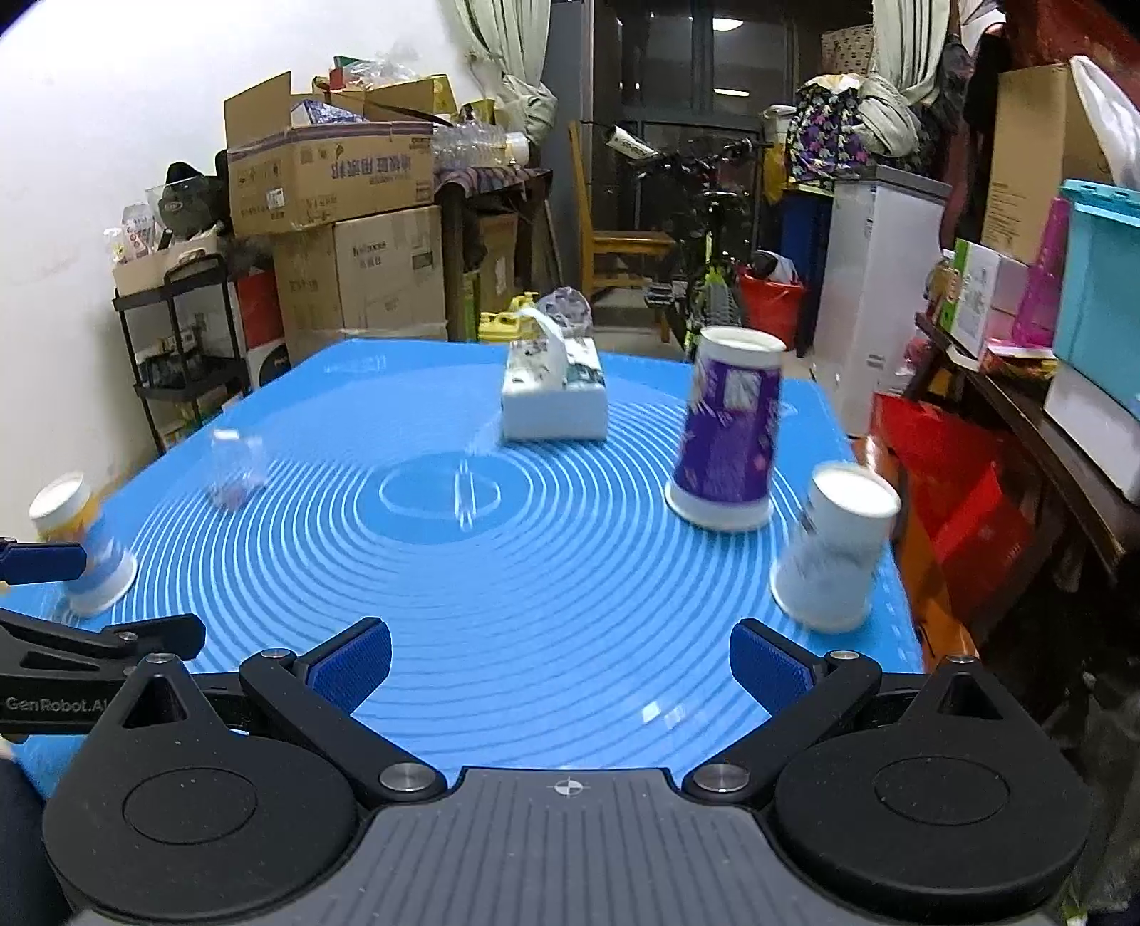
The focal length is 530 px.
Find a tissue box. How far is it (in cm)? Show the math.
Location: (543, 407)
Endpoints: (502, 390), (605, 388)
Size in pixels = √((605 − 502)² + (390 − 388)²) = 103 px
Real size ≈ 8.5 cm
Distance = focal length × real size ÷ size in pixels = 530 × 8.5 ÷ 103 = 43.7 cm
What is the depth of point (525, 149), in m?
1.579
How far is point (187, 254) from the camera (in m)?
0.855
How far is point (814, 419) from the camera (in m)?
0.512
